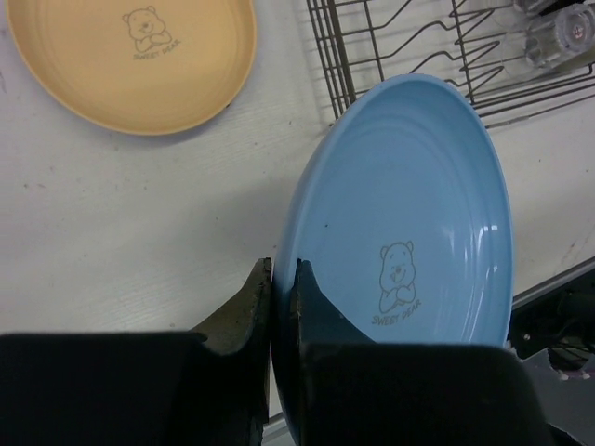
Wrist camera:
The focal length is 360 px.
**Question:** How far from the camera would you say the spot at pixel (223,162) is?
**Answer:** Around 0.372 m.

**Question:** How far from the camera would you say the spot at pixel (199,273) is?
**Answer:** Around 0.376 m.

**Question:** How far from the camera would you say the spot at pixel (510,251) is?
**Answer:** Around 0.232 m.

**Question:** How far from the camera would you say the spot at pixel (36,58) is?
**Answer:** Around 0.297 m.

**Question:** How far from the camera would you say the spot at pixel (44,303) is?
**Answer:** Around 0.339 m.

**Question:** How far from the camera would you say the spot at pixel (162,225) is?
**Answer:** Around 0.362 m.

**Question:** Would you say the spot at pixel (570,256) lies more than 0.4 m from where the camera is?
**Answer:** Yes.

